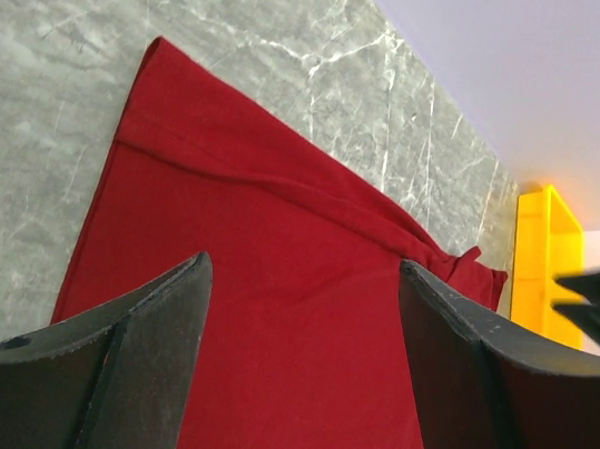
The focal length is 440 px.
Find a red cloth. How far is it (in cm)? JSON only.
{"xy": [302, 396], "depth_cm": 39.0}
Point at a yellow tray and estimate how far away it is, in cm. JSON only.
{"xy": [549, 232], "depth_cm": 78.0}
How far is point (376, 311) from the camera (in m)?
0.480
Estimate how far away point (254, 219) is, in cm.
37.1
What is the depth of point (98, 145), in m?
0.285
